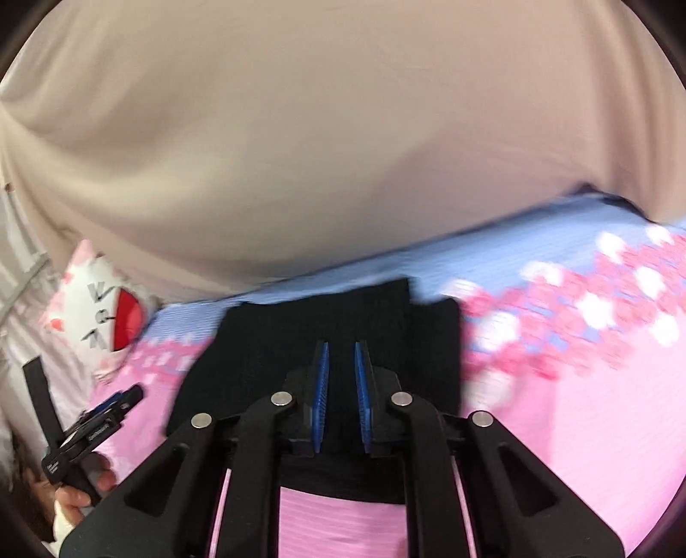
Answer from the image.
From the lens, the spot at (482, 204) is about 20.5 cm away.
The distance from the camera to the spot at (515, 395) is 14.8 cm.
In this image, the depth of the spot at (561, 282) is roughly 17.7 cm.
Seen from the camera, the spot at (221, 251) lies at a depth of 27.8 cm.
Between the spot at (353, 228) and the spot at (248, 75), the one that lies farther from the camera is the spot at (353, 228).
